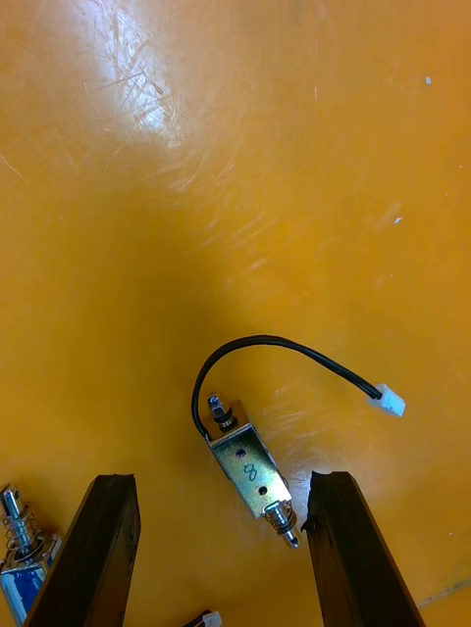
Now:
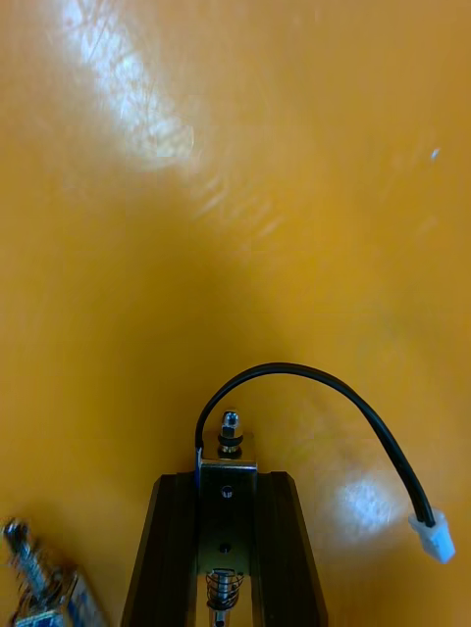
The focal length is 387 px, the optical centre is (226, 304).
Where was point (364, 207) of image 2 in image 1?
[334, 258]
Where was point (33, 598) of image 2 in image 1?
[18, 552]
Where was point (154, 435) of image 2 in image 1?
[135, 428]
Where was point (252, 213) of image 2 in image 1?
[240, 253]
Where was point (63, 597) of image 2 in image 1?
[44, 553]
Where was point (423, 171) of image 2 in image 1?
[387, 234]
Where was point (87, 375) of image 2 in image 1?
[85, 373]
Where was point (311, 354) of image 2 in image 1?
[275, 374]
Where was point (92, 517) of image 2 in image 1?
[75, 491]
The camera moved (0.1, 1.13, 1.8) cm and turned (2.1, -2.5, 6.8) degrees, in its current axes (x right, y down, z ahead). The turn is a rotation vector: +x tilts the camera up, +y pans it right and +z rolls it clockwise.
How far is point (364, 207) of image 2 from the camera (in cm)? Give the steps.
In image 1: (334, 258)
Lens distortion: small
With the camera's turn undone = (334, 258) rotated by (-2.1, 2.5, -6.8) degrees = (346, 258)
Shift in y = 258 − 207 = 51 px
Pixels from centre = 258 − 304 = -46 px
Depth = (focal length × move down − pixels from centre × move ahead) / shift = (387 × 1.13 − (-46) × 1.8) / 51 = (437.31 − (-82.8)) / 51 = 520.11 / 51 = 10.2 cm
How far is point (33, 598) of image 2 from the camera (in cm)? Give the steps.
In image 1: (18, 552)
Lens distortion: too large to triangulate
Depth ≈ 10.0 cm
